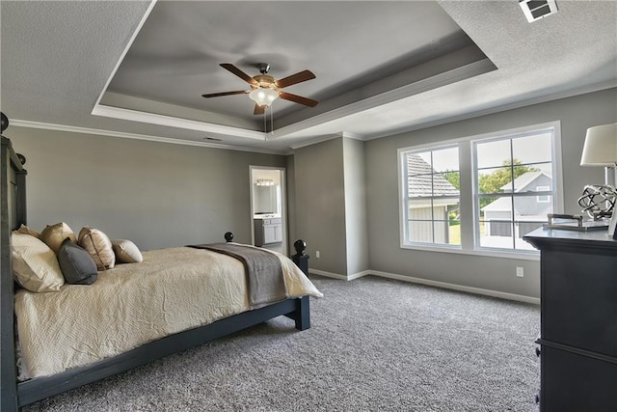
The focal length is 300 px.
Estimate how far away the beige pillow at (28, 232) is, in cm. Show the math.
Opposite edges: (19, 227), (39, 236)
Physical size ≈ 17.4 cm
Apparent size = √((39 - 19)² + (236 - 227)²) = 22 px
Depth = focal length · physical size / apparent size = 300 · 17.4 / 22 = 237.3 cm
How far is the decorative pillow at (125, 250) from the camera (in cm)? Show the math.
Opposite edges: (113, 251), (141, 251)
Physical size ≈ 23.8 cm
Apparent size = 141 - 113 = 28 px
Depth = focal length · physical size / apparent size = 300 · 23.8 / 28 = 255.0 cm
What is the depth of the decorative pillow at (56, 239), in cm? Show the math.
Opposite edges: (39, 236), (76, 240)
Physical size ≈ 28.3 cm
Apparent size = √((76 - 39)² + (240 - 236)²) = 37 px
Depth = focal length · physical size / apparent size = 300 · 28.3 / 37 = 229.5 cm
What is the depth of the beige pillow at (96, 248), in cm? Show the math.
Opposite edges: (82, 227), (114, 266)
Physical size ≈ 39.4 cm
Apparent size = √((114 - 82)² + (266 - 227)²) = 50 px
Depth = focal length · physical size / apparent size = 300 · 39.4 / 50 = 236.4 cm
